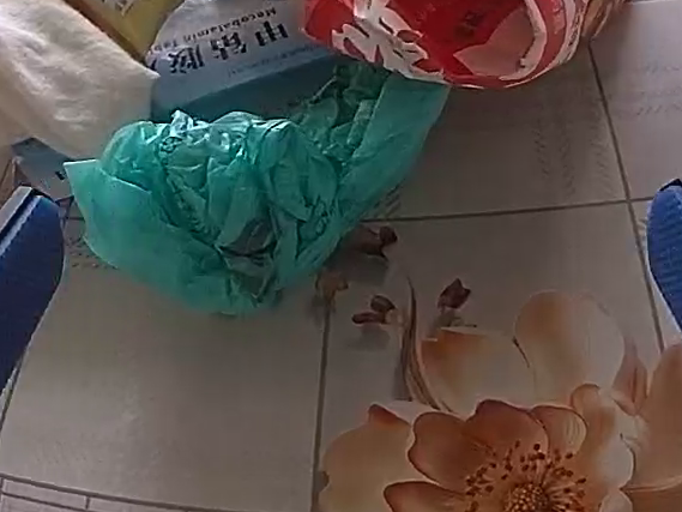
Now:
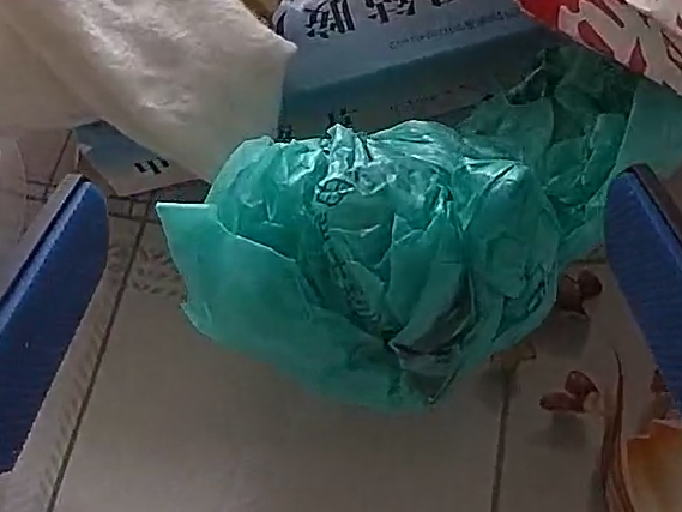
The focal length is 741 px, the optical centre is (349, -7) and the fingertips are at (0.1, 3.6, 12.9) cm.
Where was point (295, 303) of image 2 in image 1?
[153, 222]
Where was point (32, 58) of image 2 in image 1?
out of view
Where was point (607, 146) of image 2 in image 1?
[364, 119]
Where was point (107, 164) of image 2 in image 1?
[36, 171]
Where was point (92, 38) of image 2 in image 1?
[22, 77]
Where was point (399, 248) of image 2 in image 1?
[213, 177]
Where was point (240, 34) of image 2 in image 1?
[120, 67]
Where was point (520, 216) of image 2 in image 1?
[291, 155]
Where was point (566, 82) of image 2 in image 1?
[350, 87]
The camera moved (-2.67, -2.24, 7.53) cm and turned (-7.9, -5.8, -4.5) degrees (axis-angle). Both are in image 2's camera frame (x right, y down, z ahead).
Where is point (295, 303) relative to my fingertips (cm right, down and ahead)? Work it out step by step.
In image 1: (153, 222)
Lens distortion: large, but it has little effect on this depth
With the camera's turn undone = (153, 222) rotated by (7.9, 5.8, 4.5) degrees = (224, 98)
Disparity in y = 98 - 303 = -205 px
Pixels from centre = 98 - (-7) = 105 px
Depth = (focal length × move down - pixels from centre × move ahead) / disparity = (741 × (-2.24) - 105 × 7.53) / (-205) = (-1659.84 - 790.65) / (-205) = -2450.49 / (-205) = 12.0 cm
Right of the camera ≈ -0.9 cm
Down from the camera ≈ 5.4 cm
Offset = (right, down, depth) - fingertips = (-0.9, 5.4, 12.0) - (0.1, 3.6, 12.9) = (-1.0, 1.8, -0.9) cm
Would closing now pinch that exact spot? maybe
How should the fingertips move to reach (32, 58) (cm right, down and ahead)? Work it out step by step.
In image 1: out of view, so can't triangulate
Depth by eye ≈ 17.2 cm
Right of the camera ≈ -7.9 cm
Down from the camera ≈ 1.6 cm
Offset = (right, down, depth) - fingertips = (-7.9, 1.6, 17.2) - (0.1, 3.6, 12.9) = (-8.0, -2.0, 4.3) cm
Would closing now pinch that exact spot? no
